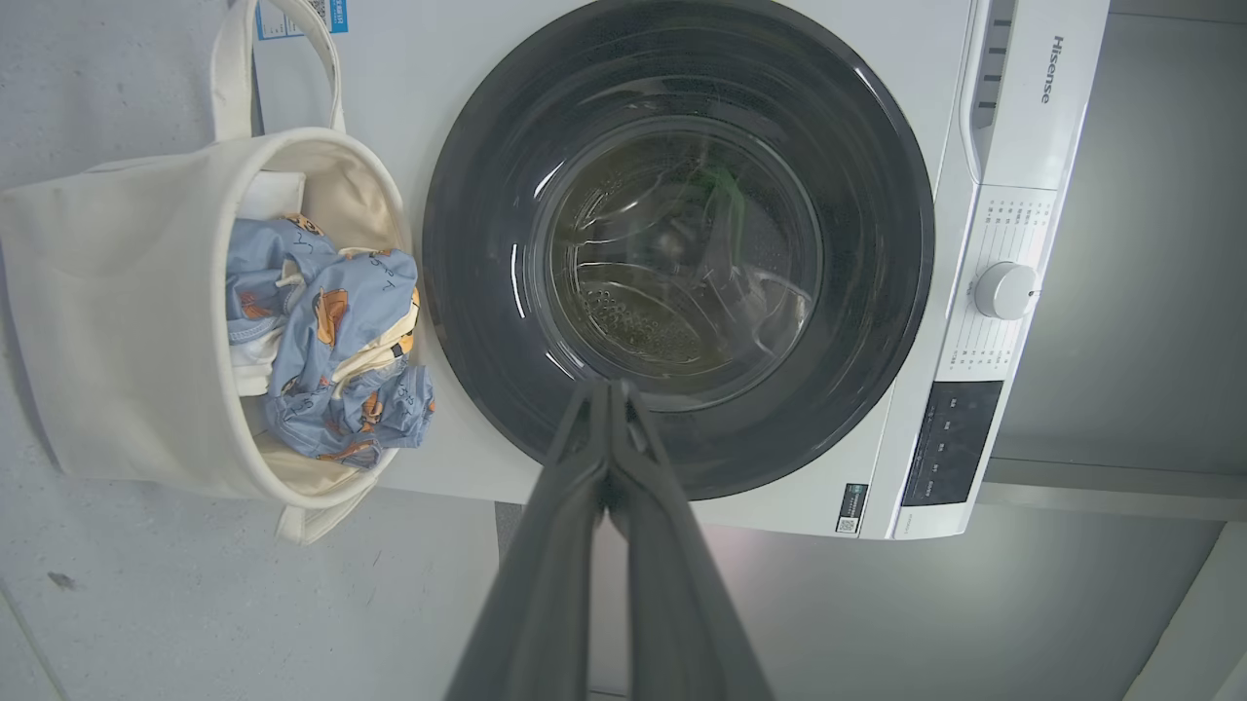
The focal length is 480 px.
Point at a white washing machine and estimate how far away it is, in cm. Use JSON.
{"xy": [1014, 87], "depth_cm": 42.5}
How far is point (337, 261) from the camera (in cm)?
40.7
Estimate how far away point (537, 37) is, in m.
0.412
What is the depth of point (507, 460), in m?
0.597
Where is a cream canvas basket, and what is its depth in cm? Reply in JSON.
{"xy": [108, 320], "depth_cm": 29.6}
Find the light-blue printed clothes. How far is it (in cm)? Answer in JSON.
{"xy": [322, 342], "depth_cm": 37.9}
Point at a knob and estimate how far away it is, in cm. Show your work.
Pixel: (1004, 289)
Edge pixels: (995, 317), (1010, 261)
Apparent size = sqrt((1010 - 995)^2 + (317 - 261)^2) = 58 px
Physical size: about 5.8 cm
Depth = focal length * physical size / apparent size = 480 * 5.8 / 58 = 48.0 cm
